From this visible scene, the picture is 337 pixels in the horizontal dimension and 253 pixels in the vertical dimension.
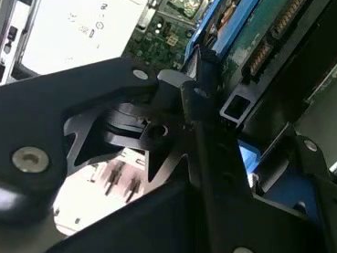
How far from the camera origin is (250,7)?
0.466ft

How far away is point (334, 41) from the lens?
110 mm

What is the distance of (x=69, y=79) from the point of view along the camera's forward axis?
95 mm

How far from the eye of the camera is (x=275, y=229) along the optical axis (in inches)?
3.08

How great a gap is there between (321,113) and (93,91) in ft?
1.356

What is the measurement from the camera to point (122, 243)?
0.218 feet

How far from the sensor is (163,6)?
1.340 feet

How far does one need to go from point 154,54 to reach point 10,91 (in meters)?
0.396

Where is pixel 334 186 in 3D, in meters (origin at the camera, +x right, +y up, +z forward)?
(0.046, -0.016, 0.096)

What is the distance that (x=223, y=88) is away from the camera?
0.135 meters

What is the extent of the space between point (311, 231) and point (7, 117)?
0.072 meters

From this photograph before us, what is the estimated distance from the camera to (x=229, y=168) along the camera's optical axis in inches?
3.32

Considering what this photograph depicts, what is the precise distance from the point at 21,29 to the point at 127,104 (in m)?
0.243

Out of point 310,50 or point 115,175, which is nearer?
point 310,50

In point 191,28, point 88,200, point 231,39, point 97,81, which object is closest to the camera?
point 97,81

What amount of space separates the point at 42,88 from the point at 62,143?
0.060ft

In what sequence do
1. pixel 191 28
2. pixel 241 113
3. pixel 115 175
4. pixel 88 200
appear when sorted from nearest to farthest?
pixel 241 113 → pixel 191 28 → pixel 115 175 → pixel 88 200

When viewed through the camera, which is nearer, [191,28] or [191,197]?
[191,197]

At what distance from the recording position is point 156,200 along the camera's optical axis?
0.254 feet

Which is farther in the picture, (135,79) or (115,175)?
(115,175)

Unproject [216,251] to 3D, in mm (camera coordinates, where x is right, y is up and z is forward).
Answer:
(8, -22, 64)

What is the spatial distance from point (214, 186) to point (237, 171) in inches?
0.41

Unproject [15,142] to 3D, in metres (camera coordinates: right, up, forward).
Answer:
(-0.029, -0.003, 0.074)
